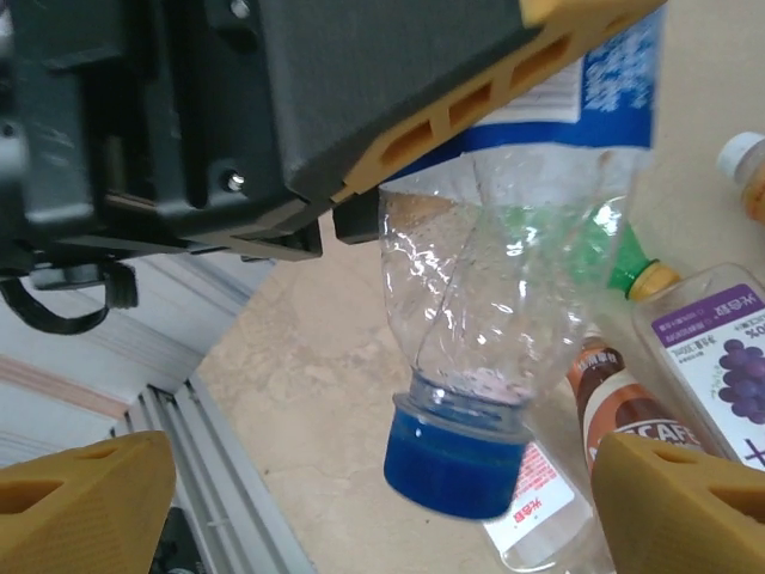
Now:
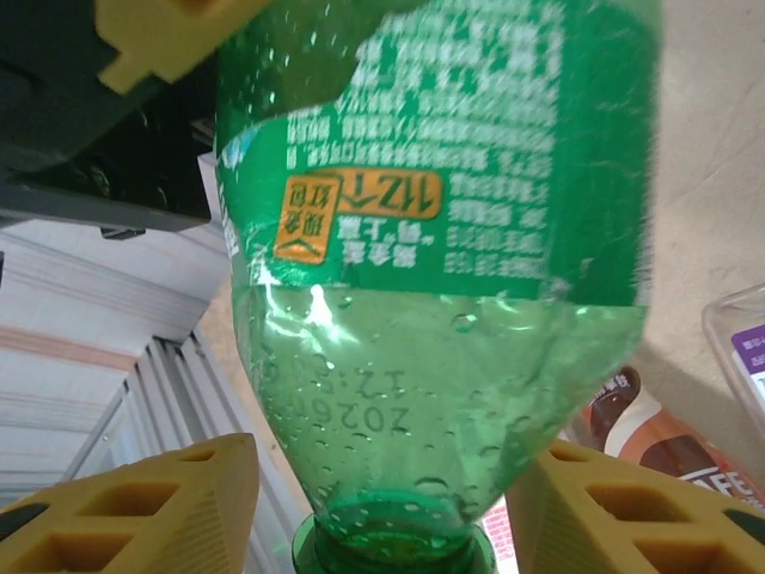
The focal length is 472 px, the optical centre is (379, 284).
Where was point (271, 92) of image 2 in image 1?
moved
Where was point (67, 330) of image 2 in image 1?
[69, 370]
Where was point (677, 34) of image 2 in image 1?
hidden
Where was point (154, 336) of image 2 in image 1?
[149, 384]
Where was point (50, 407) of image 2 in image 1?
[34, 450]
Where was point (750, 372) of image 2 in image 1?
[665, 346]
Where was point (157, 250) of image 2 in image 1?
[166, 300]
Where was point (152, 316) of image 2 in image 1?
[150, 363]
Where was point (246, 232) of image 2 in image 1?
moved
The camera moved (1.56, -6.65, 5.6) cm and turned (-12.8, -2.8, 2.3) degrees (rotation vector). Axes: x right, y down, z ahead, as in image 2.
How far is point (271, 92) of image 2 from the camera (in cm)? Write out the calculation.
Match in image 1: it moved, so can't triangulate
Depth ≈ 5.1 cm
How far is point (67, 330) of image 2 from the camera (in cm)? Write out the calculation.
Match in image 1: (69, 370)
Lens distortion: small
With the camera's turn undone = (69, 370) rotated by (12.8, 2.8, -2.3) degrees = (108, 274)
Disparity in y = 274 − 330 = -56 px
Pixels from centre = 274 − 284 = -10 px
Depth = (focal length × move down − pixels from centre × move ahead) / disparity = (472 × (-6.65) − (-10) × 5.6) / (-56) = (-3138.8 − (-56)) / (-56) = -3082.8 / (-56) = 55.1 cm
